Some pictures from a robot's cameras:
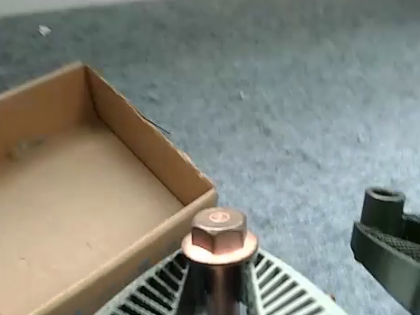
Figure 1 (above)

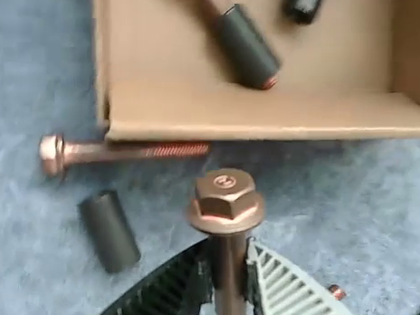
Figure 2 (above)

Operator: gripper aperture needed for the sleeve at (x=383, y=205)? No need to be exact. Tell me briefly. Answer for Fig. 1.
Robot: Something like 0.02 m.
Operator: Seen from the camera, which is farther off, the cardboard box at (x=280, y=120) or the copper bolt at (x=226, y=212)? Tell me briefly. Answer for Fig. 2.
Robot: The cardboard box.
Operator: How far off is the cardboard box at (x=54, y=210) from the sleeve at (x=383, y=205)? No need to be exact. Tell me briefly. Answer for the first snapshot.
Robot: approx 0.22 m
